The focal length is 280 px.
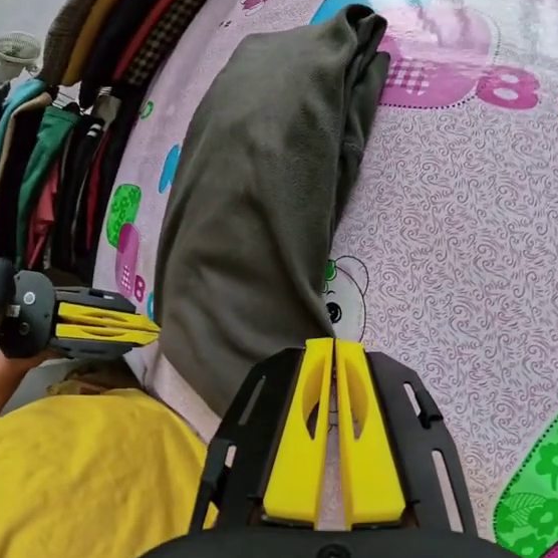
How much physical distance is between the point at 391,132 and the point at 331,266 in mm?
124

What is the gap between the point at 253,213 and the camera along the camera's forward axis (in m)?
0.241

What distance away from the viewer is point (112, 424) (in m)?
0.271

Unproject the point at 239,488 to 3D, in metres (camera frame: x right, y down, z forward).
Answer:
(-0.012, 0.049, 0.055)

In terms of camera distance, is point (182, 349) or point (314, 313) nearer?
point (314, 313)

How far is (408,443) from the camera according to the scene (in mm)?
61

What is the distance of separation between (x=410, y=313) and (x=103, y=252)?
28.01 inches

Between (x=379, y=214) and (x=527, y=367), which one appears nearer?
(x=527, y=367)

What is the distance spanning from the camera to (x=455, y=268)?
16.8 centimetres

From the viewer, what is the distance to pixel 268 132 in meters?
0.225

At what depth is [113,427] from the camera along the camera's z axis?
0.268 metres

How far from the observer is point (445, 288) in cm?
17.2

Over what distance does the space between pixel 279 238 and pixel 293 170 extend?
0.178ft

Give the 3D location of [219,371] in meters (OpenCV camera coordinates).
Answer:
(-0.059, 0.086, 0.256)

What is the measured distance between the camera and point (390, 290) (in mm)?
197

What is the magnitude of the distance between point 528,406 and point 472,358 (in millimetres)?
53

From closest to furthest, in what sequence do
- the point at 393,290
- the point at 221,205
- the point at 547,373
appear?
the point at 547,373, the point at 393,290, the point at 221,205

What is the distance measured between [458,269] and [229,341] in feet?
0.663

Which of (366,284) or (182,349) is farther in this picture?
(182,349)

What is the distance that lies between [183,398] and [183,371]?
0.092 metres

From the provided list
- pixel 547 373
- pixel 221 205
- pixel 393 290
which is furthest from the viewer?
pixel 221 205

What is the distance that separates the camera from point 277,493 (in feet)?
0.175

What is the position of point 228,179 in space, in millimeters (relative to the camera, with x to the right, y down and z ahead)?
(-49, -95, 262)
